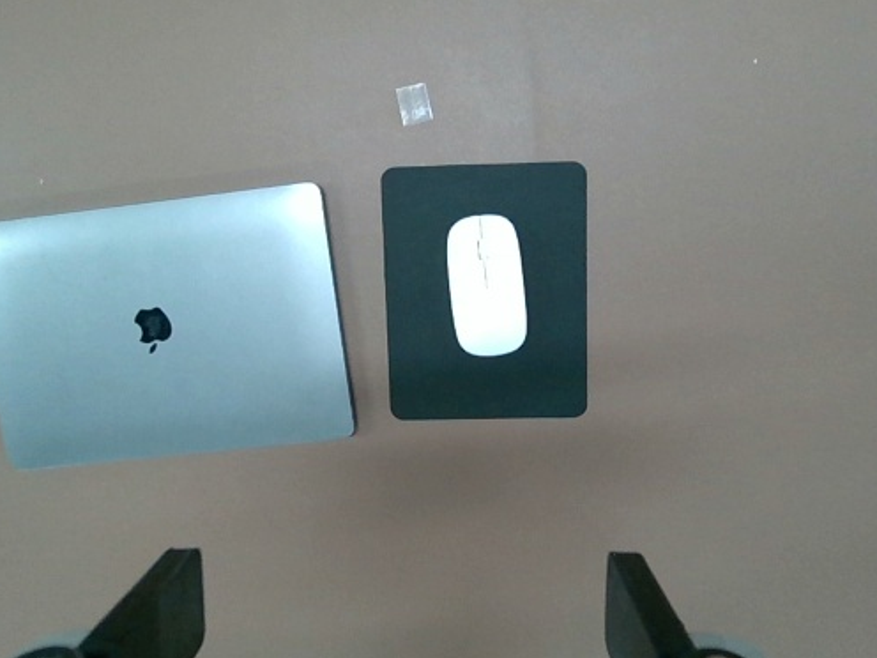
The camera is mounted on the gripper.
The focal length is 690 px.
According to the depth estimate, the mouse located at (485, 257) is 548mm from the camera.
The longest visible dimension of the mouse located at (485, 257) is 114mm.
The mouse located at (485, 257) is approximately 61mm in width.
